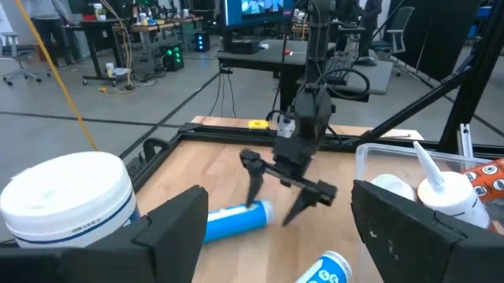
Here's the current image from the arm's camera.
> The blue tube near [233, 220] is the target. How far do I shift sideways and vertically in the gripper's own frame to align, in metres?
0.046 m left; 0.209 m down
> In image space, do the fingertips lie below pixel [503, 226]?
no
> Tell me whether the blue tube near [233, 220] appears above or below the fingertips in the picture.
below
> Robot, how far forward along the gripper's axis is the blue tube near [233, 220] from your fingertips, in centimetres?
25.9 cm
